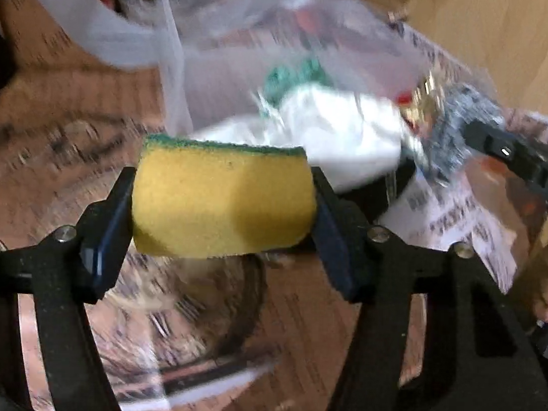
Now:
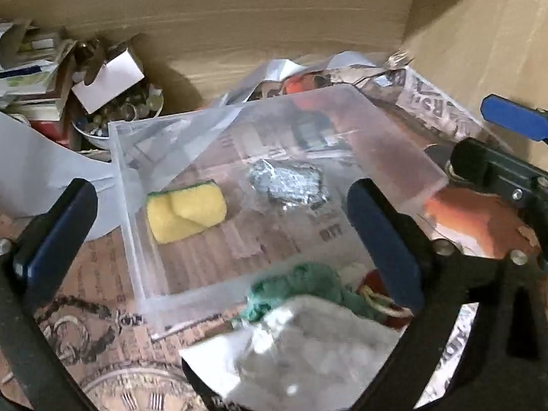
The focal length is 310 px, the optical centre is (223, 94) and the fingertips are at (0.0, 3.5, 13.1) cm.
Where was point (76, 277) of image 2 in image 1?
[96, 98]
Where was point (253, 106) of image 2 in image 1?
[270, 16]
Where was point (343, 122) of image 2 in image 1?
[344, 43]
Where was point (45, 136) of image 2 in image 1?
out of view
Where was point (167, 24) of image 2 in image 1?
out of view
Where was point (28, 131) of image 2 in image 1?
out of view
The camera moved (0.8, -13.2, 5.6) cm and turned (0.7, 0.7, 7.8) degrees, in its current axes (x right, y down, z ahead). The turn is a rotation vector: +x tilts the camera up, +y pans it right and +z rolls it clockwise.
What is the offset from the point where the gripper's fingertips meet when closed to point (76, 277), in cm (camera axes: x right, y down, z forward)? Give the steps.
In image 1: (96, 98)
Lens distortion: too large to triangulate
Depth by eye ~ 20.4 cm
Right of the camera ~ -12.2 cm
Down from the camera ~ 15.2 cm
Offset = (right, down, depth) - fingertips = (-12.2, 15.2, 20.4) - (0.0, 3.5, 13.1) = (-12.2, 11.7, 7.3) cm
Between the fingers? no
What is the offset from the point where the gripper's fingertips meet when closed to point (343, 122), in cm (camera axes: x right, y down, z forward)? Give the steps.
In image 1: (344, 43)
Lens distortion: too large to triangulate
Depth by eye ~ 35.1 cm
Right of the camera ~ 14.4 cm
Down from the camera ~ 3.3 cm
Offset = (right, down, depth) - fingertips = (14.4, 3.3, 35.1) - (0.0, 3.5, 13.1) = (14.4, -0.2, 22.0) cm
Between the fingers? no
